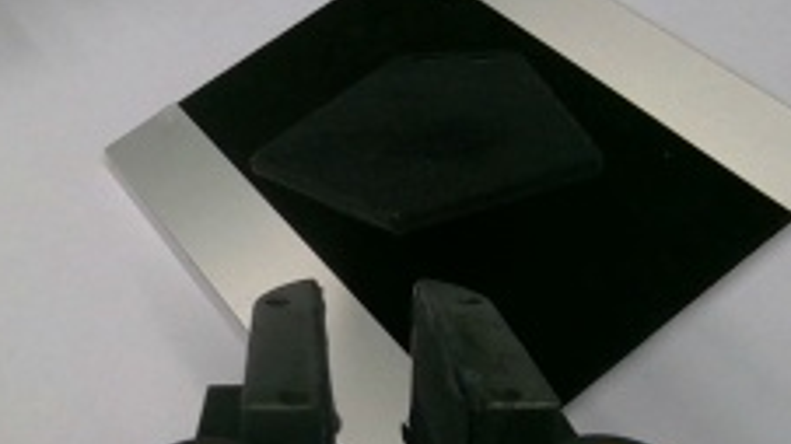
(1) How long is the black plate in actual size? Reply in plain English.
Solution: My estimate is 9.0 cm.
